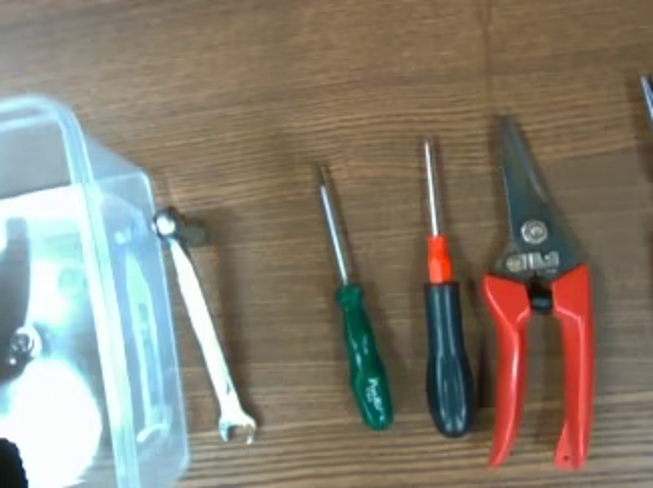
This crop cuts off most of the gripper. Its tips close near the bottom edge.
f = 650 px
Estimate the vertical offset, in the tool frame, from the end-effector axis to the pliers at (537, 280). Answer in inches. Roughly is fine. 3in down.
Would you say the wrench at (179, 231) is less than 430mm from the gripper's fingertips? Yes.
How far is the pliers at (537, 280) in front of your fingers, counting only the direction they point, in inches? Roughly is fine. 8in.
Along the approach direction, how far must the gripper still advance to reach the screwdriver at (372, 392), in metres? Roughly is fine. 0.19m.
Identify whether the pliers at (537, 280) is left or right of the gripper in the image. Right.
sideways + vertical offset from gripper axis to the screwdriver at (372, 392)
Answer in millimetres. 14mm to the right, 130mm down.
